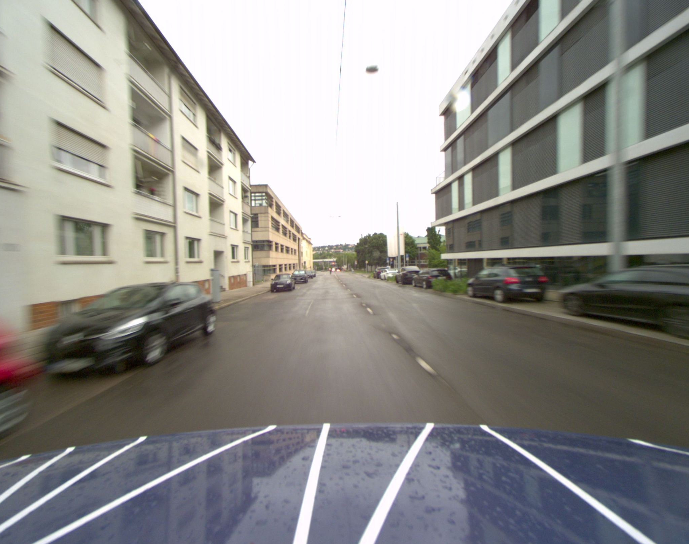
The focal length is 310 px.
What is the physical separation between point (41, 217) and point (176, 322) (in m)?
5.63

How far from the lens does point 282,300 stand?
17.1 metres

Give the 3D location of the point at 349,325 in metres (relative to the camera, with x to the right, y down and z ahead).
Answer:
(0.10, 1.56, 9.00)

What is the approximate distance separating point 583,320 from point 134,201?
15956 millimetres

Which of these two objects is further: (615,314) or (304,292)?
(304,292)

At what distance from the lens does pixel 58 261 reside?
852 cm

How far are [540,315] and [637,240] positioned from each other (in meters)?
6.10

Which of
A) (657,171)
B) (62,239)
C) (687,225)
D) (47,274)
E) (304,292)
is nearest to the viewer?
(47,274)

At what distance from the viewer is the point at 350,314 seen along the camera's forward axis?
1092cm

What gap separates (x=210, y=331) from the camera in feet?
25.5

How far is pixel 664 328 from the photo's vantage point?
21.9 ft

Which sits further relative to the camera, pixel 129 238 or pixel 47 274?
pixel 129 238

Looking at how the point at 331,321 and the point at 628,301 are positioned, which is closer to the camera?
the point at 628,301

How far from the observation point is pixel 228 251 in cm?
2335

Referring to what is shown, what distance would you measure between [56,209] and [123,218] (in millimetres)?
2888

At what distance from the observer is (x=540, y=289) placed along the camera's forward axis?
11938 millimetres

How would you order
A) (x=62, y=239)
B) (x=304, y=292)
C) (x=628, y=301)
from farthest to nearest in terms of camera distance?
(x=304, y=292), (x=62, y=239), (x=628, y=301)

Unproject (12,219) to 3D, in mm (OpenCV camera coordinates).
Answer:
(-8237, -1300, 7085)

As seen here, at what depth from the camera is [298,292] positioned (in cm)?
2271

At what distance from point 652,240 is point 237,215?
82.9ft

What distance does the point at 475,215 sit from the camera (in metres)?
25.3

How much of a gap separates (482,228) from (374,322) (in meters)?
18.4

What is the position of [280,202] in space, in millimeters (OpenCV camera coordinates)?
(-13485, -14295, 62006)
